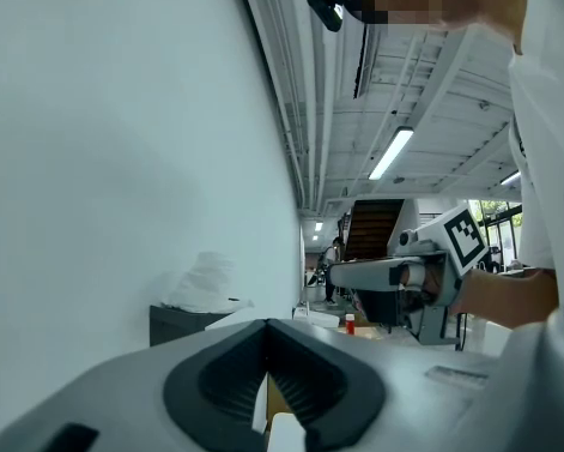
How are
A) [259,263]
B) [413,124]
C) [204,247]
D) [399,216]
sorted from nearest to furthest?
1. [204,247]
2. [259,263]
3. [413,124]
4. [399,216]

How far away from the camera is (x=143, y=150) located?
0.753 ft

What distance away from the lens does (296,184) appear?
3.433 m

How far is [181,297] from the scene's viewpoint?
25.8cm

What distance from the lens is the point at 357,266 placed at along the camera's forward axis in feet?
0.599

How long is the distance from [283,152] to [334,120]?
795 millimetres

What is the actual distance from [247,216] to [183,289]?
0.489m

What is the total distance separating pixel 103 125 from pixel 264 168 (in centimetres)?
95.5

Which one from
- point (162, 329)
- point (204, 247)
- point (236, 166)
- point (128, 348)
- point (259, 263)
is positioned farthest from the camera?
point (259, 263)

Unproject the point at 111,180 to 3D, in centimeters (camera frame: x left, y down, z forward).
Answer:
(22.3, -6.5, 17.7)

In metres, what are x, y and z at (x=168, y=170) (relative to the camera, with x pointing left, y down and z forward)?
(0.208, -0.106, 0.290)

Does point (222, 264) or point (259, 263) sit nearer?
point (222, 264)

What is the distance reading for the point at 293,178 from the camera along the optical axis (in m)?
3.160

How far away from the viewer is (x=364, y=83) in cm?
132.8

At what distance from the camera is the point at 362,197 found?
373.9cm

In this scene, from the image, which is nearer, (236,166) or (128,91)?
(128,91)

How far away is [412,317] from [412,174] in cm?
386.7

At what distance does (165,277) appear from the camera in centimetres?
26.9

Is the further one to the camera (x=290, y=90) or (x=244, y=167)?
(x=290, y=90)

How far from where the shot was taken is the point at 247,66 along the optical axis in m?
0.797

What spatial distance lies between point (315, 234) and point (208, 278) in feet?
16.956

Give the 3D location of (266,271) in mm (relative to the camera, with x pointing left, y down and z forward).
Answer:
(88, 266, 1027)

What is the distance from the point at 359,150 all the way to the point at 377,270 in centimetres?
294.6
